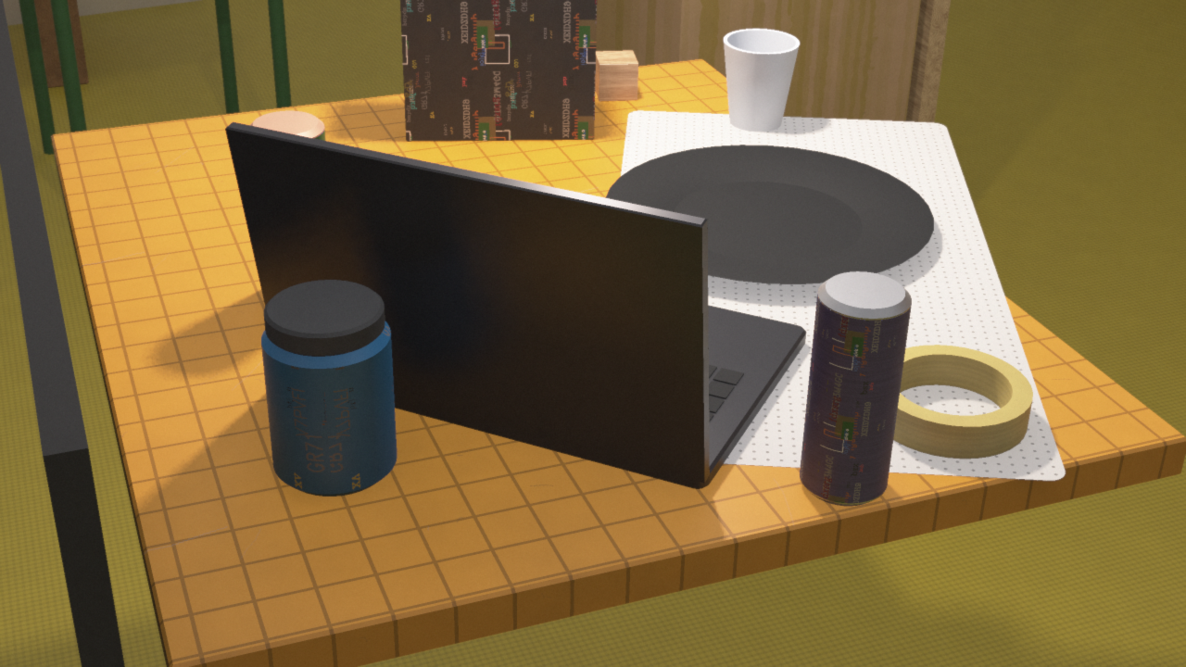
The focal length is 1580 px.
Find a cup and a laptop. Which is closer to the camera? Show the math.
Cup: pixel (759, 77), depth: about 141.6 cm
Laptop: pixel (522, 302), depth: about 91.7 cm
Compare the depths: 91.7 < 141.6
Answer: laptop
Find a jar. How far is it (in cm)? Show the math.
Location: (329, 387)
Opposite edges: (321, 280), (337, 496)
Size in pixels = sqrt((337 - 321)^2 + (496 - 280)^2) = 217 px
True size: about 12.8 cm
Depth = focal length * true size / size in pixels = 1580 * 12.8 / 217 = 93.2 cm
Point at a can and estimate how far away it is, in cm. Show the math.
Location: (853, 387)
Opposite edges: (841, 505), (867, 272)
Size in pixels = sqrt((867 - 841)^2 + (505 - 272)^2) = 234 px
True size: about 14.0 cm
Depth = focal length * true size / size in pixels = 1580 * 14.0 / 234 = 94.5 cm
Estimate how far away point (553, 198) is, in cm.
86.0
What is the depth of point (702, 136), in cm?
143.7
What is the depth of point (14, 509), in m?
2.146
